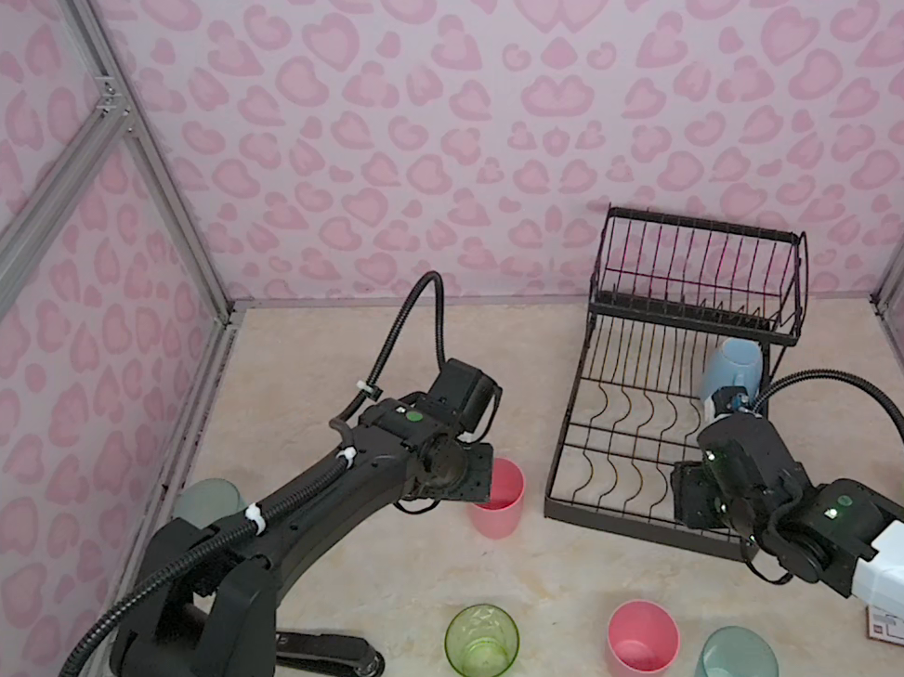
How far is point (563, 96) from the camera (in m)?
0.983
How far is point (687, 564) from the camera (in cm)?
92.2
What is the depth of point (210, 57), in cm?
92.6
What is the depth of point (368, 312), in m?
1.215
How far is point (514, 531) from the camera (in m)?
0.953
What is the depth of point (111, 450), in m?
0.960
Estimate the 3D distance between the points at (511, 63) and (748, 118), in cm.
35.1
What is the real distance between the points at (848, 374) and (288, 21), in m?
0.799
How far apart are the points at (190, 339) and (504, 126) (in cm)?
63.9
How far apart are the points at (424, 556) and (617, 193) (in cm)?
62.2
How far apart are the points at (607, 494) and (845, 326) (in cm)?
56.4
